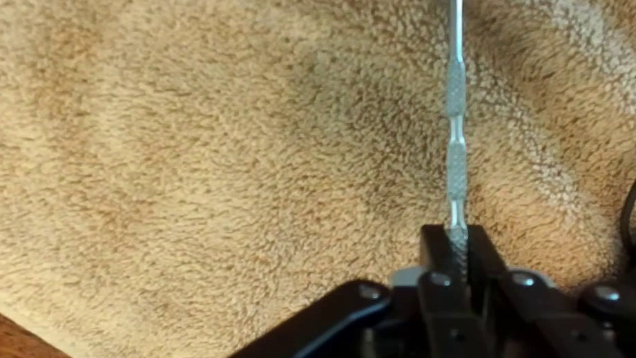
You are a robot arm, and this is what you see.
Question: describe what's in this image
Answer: A black gripper holds a thin silver metal tool with textured grip sections over a fuzzy tan cloth, with a bit of brown surface showing at the lower left corner.

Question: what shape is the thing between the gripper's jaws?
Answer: It's long, thin and straight, like a rod.

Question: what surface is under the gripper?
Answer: a fuzzy tan cloth

Question: What is the distance between the camera and pixel x=36, y=44?
Answer: Around 17 cm.

